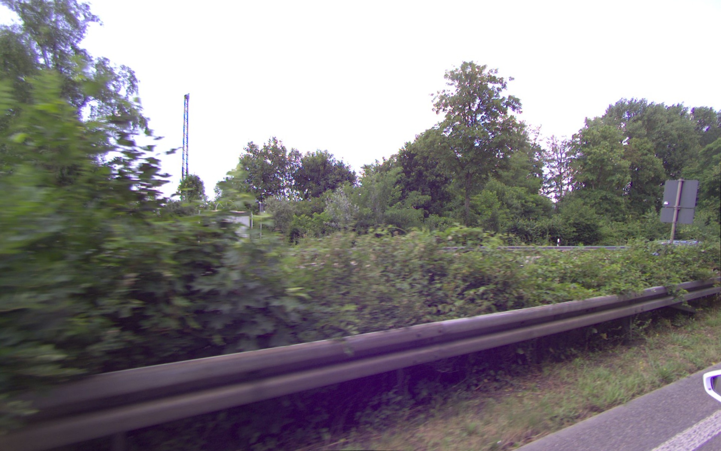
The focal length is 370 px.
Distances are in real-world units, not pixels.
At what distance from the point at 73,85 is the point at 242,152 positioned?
1690 inches

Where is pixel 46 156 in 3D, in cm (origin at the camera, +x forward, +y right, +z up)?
(235, -202, 44)

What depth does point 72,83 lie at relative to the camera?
2197 millimetres

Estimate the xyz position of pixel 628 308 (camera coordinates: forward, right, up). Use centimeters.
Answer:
(504, 360, -105)

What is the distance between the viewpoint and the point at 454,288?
360cm

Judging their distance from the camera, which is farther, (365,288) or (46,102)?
(365,288)

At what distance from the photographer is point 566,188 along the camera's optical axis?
2673 inches

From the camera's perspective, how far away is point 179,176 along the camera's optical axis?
45.8m

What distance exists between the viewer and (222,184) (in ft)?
9.69

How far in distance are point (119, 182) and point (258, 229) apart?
1.05 m

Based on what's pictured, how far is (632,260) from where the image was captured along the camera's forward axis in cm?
613

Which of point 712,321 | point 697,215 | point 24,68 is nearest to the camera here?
point 24,68

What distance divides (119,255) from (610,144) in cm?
8105

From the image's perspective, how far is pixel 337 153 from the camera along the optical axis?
44.9 m

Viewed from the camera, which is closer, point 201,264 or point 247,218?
point 247,218

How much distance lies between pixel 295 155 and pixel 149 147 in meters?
43.8

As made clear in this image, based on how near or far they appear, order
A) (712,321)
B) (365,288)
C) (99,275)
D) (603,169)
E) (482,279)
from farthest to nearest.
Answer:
(603,169) > (712,321) > (482,279) > (365,288) > (99,275)

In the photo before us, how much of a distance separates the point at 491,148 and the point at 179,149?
3684 cm

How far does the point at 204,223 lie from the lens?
2.70 meters

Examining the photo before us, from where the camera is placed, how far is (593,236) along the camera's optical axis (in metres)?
34.9

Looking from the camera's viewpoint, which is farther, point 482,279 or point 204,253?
point 482,279

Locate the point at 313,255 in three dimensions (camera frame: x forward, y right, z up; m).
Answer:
(3.38, -0.45, -0.23)

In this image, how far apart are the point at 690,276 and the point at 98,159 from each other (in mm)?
8791
